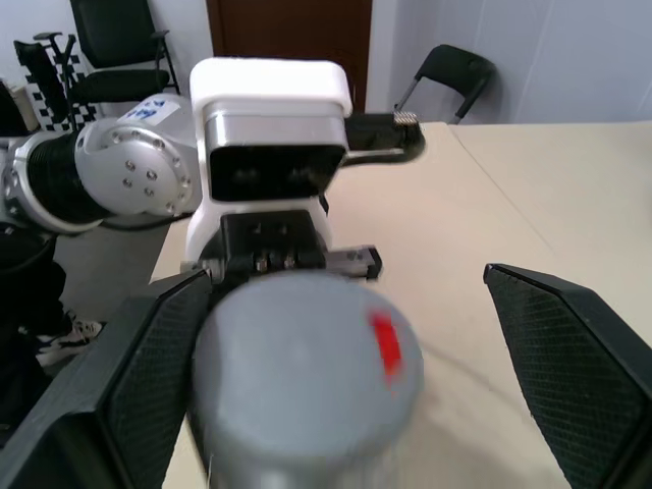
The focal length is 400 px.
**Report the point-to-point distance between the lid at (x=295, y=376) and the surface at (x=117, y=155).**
About 7 inches.

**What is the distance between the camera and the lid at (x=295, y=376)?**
About 3 inches.

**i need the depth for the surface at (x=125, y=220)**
About 10 inches.

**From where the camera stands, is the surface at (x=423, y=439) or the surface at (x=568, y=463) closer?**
The surface at (x=568, y=463).

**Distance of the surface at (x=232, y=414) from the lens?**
About 3 inches.

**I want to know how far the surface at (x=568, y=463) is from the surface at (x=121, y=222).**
About 10 inches.

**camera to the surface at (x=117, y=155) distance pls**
About 8 inches.

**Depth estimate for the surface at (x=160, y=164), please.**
About 8 inches.

